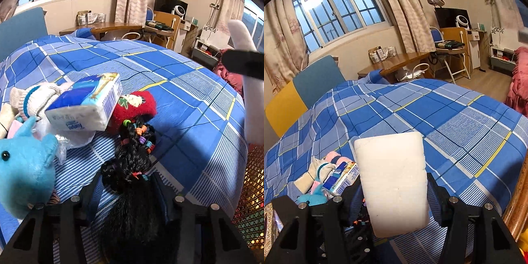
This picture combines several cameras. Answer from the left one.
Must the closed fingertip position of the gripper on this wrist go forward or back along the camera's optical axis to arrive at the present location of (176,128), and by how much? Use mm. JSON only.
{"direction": "forward", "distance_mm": 43}

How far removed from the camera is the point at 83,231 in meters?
0.085

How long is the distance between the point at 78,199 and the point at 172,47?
6.980 ft

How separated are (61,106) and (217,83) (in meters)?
0.421

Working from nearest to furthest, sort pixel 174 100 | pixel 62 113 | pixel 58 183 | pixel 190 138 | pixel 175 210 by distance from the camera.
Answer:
pixel 175 210, pixel 62 113, pixel 58 183, pixel 190 138, pixel 174 100

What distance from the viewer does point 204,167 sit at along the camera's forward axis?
0.453 feet

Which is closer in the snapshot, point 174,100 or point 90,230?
point 90,230

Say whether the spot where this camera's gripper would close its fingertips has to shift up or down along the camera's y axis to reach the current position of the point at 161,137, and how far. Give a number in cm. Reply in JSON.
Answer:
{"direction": "up", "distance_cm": 3.8}

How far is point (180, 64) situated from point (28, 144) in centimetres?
42.8

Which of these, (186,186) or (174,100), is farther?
(174,100)

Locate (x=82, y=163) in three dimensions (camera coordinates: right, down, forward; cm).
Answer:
(-5.6, 3.5, 13.0)

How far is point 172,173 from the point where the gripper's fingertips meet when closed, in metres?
0.051

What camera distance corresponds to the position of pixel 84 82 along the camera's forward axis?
11.0 centimetres

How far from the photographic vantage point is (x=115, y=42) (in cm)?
41.0

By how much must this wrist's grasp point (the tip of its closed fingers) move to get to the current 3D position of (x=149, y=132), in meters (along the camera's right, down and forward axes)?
(0.025, -0.045, 0.008)

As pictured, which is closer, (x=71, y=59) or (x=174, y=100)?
(x=174, y=100)

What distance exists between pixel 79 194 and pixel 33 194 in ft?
0.116

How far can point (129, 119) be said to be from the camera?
0.445ft

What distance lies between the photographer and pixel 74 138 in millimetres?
112

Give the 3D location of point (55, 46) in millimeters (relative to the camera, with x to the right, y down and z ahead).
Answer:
(-270, -321, 311)

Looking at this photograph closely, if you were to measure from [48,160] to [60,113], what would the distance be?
37 mm

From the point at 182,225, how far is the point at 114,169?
7.5 cm

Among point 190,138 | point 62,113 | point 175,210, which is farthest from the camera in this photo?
point 190,138

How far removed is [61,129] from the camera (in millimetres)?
97

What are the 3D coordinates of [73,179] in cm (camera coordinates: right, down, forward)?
(-6.3, 5.1, 11.7)

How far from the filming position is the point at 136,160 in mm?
108

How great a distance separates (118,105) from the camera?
0.127m
